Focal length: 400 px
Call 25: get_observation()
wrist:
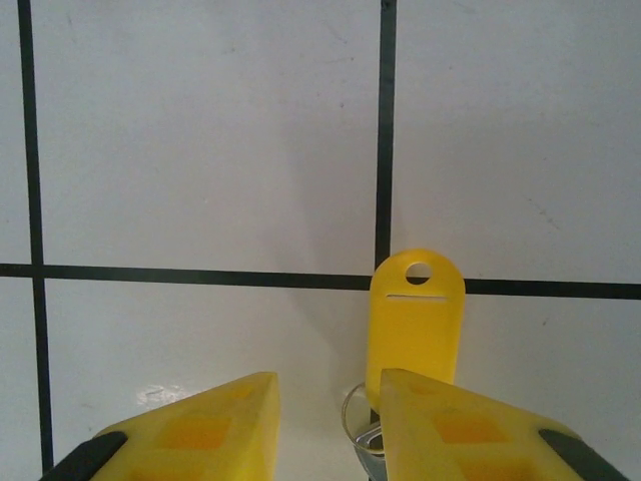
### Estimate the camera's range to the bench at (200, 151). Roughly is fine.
around 4 inches

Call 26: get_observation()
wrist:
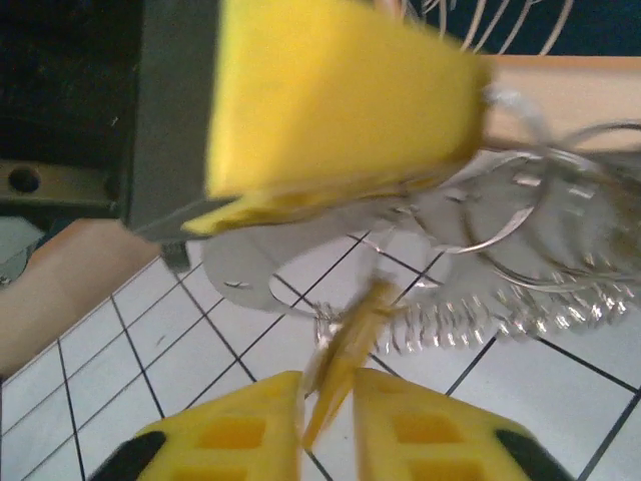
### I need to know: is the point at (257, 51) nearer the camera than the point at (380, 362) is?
yes

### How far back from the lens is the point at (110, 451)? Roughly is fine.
around 17 inches

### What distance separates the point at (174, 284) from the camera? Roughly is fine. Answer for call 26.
around 23 inches

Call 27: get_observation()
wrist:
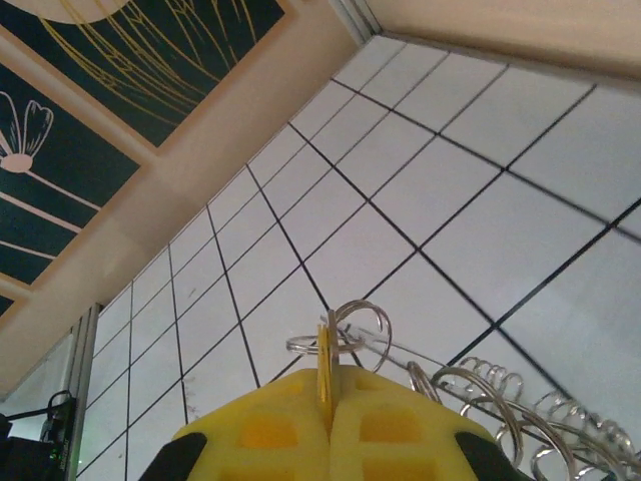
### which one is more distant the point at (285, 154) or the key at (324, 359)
the point at (285, 154)

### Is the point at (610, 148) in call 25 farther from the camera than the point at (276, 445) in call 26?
yes

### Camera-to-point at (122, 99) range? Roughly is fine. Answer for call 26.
around 4 inches

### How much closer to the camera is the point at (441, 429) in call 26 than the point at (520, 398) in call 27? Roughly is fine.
7 inches

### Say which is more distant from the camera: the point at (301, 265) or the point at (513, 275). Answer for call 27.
the point at (301, 265)

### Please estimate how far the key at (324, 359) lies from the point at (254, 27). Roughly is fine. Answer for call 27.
around 26 inches

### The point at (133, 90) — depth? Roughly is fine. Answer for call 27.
around 24 inches

